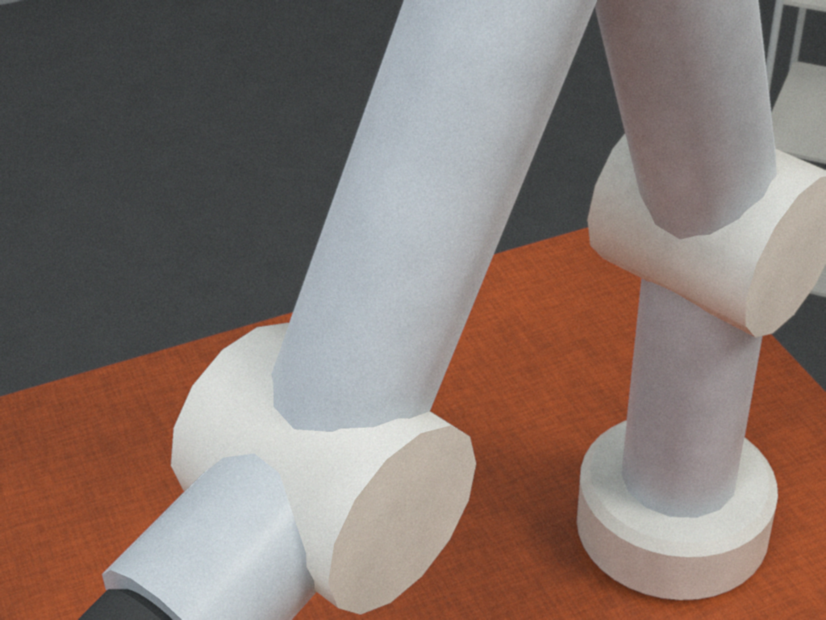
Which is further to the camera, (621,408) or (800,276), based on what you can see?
(621,408)

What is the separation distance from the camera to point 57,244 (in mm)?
2365

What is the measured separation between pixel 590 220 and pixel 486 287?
0.796 ft

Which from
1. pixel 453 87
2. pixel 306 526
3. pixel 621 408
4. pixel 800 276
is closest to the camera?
pixel 453 87

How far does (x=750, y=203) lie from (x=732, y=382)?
90 mm

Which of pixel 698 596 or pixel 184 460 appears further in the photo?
pixel 698 596

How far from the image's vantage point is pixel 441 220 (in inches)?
15.96

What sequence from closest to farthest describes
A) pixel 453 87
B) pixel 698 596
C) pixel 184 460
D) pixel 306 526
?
pixel 453 87, pixel 306 526, pixel 184 460, pixel 698 596

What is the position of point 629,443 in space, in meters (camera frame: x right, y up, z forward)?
(0.089, -0.055, 0.623)

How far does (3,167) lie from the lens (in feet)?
8.292

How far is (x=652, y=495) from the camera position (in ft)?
2.039

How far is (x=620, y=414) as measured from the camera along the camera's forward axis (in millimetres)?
720

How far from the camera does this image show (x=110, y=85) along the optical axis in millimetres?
2719

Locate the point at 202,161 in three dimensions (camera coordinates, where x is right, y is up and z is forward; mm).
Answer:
(-351, 249, 2532)

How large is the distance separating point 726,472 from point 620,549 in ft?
0.178

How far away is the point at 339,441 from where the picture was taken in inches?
16.89

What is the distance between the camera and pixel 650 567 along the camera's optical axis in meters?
0.622

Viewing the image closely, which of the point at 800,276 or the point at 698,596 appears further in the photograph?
the point at 698,596

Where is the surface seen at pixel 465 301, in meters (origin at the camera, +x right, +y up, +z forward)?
(0.015, 0.002, 0.426)

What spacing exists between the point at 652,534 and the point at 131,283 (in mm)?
1756

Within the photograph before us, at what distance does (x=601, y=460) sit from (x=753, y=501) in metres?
0.066

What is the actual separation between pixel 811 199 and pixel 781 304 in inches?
1.69

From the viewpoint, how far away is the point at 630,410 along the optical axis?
61.5 centimetres
